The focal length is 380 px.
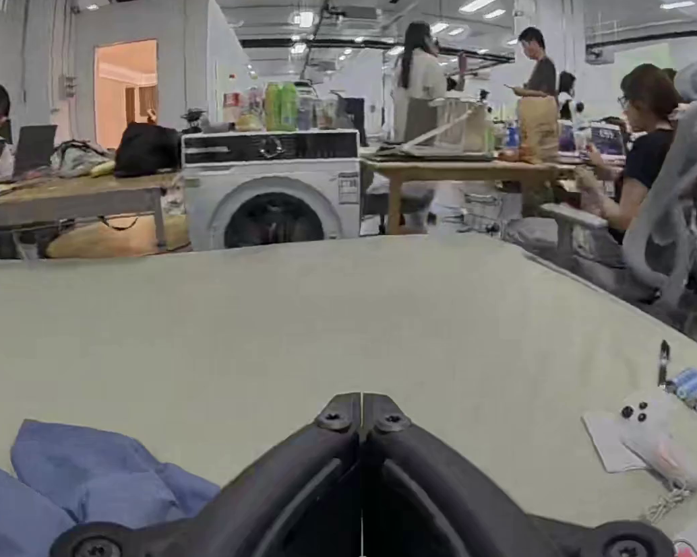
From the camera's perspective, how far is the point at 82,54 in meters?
4.380

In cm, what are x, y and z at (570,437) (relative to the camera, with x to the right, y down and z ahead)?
(22.4, 17.0, 33.2)

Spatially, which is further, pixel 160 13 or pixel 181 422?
pixel 160 13

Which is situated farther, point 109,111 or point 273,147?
point 109,111

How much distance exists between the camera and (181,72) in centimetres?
499.6

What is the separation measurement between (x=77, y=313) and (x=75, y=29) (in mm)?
6561

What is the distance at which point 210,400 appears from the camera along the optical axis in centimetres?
40.5

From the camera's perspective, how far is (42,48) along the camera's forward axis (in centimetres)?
371.2

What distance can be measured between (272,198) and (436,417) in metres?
0.998

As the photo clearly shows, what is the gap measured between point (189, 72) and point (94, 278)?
5687 millimetres

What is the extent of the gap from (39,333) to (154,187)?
0.566 metres

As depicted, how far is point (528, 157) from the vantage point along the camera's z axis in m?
1.308

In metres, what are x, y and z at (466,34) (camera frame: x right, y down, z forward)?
(2.613, -5.323, 6.982)

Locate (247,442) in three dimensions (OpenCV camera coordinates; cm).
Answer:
(-9.9, 16.3, 34.9)

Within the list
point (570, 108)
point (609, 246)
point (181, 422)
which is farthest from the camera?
point (570, 108)

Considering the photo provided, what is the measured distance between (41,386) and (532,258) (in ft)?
3.183

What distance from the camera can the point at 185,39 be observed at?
479.5 centimetres

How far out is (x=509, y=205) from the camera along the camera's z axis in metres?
4.056

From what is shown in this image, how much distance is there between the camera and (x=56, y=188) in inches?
36.04

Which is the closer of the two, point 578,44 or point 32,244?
point 32,244

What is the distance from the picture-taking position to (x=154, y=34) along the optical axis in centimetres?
459.9

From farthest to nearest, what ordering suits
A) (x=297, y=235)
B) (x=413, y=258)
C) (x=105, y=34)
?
(x=105, y=34), (x=297, y=235), (x=413, y=258)

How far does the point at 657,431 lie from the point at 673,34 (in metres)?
9.221
